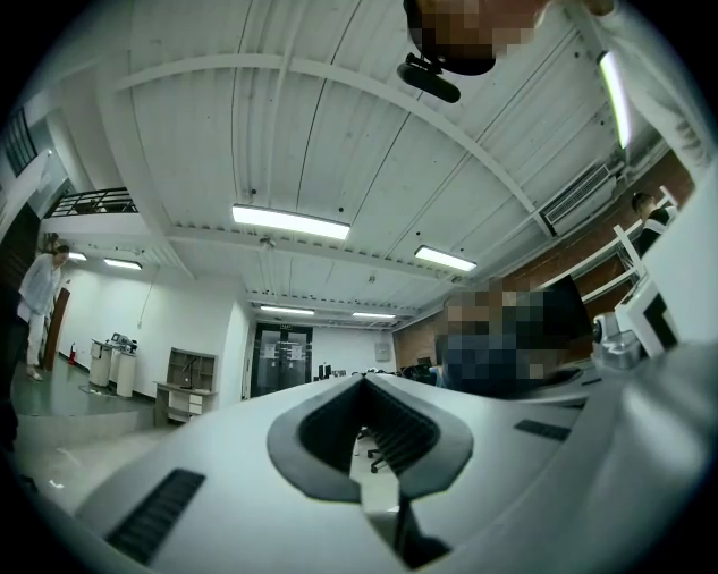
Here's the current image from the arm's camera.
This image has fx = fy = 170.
the point at (466, 179) observed depth = 1.6 metres
more distant of the point at (235, 380) / the point at (265, 250) = The point at (235, 380)
the point at (235, 380) → the point at (428, 337) length = 5.1 metres
which nearer the point at (428, 337) or the point at (410, 143) = The point at (410, 143)
far object the point at (348, 197) vs the point at (304, 301) = The point at (304, 301)
